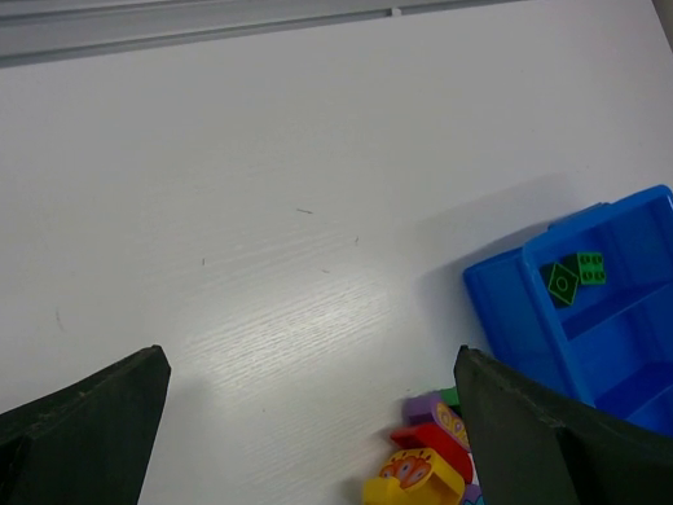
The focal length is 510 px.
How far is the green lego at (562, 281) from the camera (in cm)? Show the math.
Actual span ≈ 4.0 cm
Opposite edges: (554, 263), (571, 302)
Span in pixels = √((571 − 554)² + (302 − 263)²) = 43 px
Distance = focal length × actual span ÷ span in pixels = 510 × 4.0 ÷ 43 = 47.4 cm
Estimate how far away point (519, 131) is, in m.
0.52
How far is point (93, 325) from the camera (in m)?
0.34
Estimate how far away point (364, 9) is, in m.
0.47
